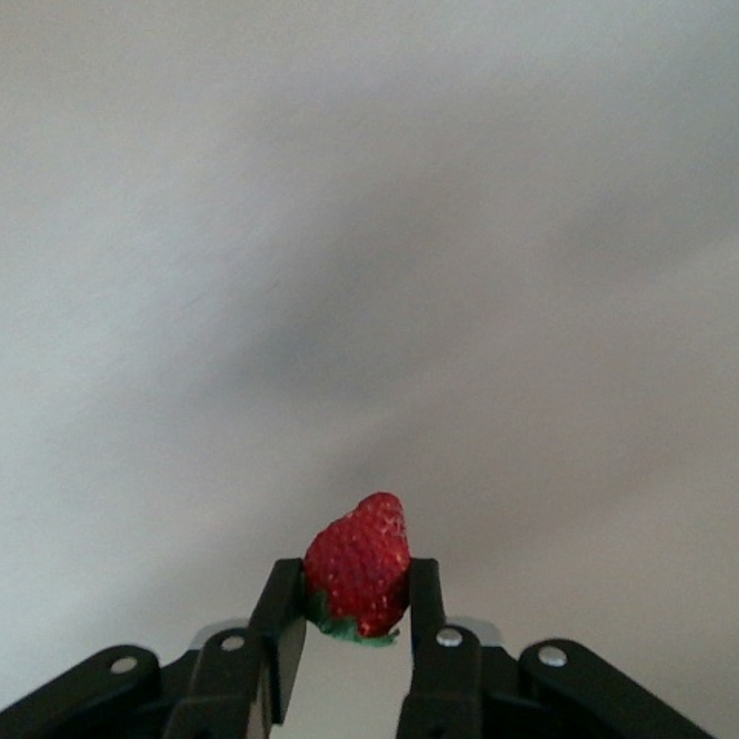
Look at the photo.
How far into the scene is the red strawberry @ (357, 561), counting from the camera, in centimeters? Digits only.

15.0

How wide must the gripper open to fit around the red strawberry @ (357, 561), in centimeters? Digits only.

2.7

